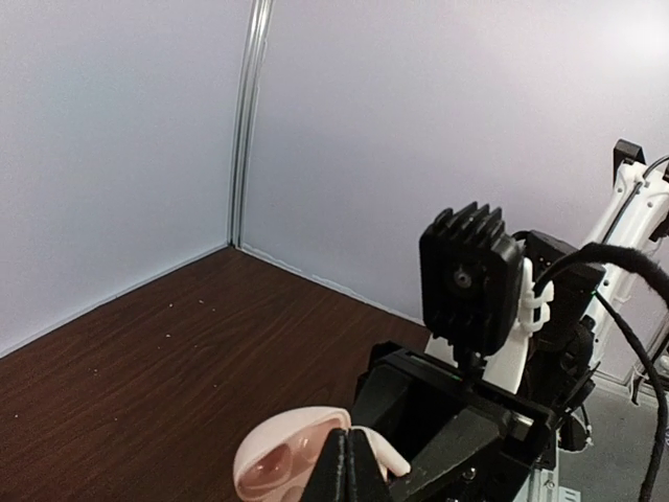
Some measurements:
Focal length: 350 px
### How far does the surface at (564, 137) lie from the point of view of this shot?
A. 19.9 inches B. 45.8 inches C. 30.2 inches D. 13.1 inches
A

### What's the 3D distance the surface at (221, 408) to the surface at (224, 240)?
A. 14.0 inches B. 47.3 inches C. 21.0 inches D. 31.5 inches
C

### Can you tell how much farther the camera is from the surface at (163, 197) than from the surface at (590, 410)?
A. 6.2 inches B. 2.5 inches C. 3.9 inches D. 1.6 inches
A

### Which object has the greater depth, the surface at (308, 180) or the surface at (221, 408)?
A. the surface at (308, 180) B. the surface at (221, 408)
A

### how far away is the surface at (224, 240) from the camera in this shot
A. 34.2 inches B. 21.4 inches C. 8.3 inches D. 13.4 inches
A

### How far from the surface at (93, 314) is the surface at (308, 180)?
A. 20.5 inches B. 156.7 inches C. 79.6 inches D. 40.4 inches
A

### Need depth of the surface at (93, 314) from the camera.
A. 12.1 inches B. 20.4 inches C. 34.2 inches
B

